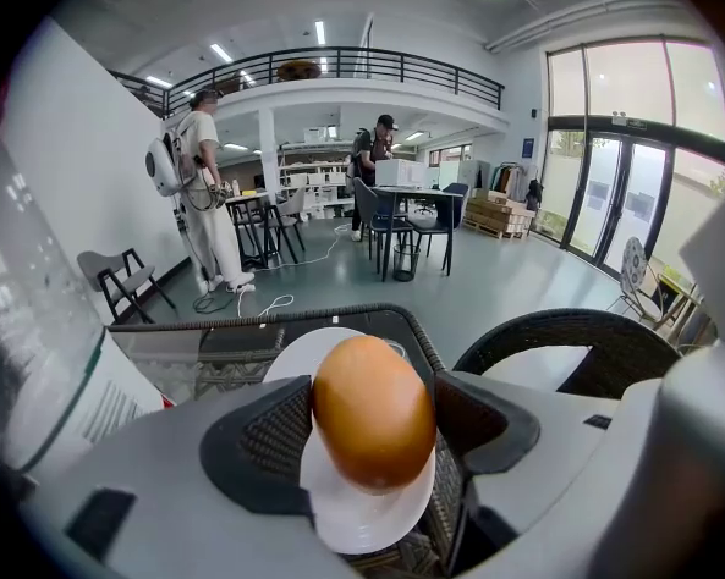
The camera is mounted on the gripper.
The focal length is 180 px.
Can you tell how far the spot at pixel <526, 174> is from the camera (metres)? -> Around 2.477 metres
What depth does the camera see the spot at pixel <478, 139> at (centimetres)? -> Around 346.9 centimetres
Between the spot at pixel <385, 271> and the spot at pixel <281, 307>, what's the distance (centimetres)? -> Around 83.8 centimetres
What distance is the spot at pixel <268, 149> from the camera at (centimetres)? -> Around 251.9 centimetres
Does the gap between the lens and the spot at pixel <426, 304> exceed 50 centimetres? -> Yes
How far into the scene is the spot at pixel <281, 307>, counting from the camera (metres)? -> Around 1.259 metres
